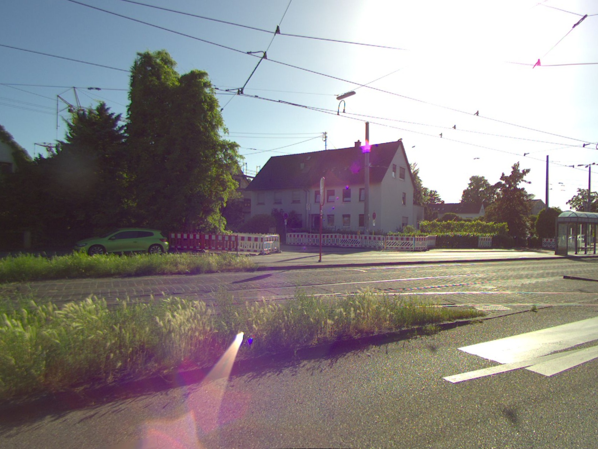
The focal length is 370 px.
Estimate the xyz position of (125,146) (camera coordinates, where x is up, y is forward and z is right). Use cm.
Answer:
(467, 2369, -1085)

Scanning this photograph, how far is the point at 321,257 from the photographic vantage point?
17.6 metres

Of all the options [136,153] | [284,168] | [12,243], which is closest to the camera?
[12,243]

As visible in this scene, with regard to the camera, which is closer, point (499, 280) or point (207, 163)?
point (499, 280)

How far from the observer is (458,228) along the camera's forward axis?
35.6 m

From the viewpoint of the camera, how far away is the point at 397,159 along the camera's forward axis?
138ft

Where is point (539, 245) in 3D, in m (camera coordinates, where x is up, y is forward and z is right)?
(-2.15, 38.48, 26.01)

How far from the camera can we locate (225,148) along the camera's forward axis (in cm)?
2358

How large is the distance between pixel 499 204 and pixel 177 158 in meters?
42.2

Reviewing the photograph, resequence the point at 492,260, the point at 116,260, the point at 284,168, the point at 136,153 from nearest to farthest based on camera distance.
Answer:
1. the point at 116,260
2. the point at 492,260
3. the point at 136,153
4. the point at 284,168

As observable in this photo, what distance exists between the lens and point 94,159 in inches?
880

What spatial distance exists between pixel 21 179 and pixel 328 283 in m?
18.4

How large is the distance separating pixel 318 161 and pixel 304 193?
4.89 m

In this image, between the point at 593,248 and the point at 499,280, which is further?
the point at 593,248

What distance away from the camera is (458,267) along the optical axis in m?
13.6

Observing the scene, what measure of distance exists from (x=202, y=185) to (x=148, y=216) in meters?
4.03

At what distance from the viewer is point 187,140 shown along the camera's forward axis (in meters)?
22.0

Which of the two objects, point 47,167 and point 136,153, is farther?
point 136,153

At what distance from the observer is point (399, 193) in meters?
42.5

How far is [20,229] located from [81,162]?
15.1ft

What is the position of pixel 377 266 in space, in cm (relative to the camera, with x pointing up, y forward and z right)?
(-152, 1387, 299)

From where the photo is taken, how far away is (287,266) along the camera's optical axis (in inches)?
521

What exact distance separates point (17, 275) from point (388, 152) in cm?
3623
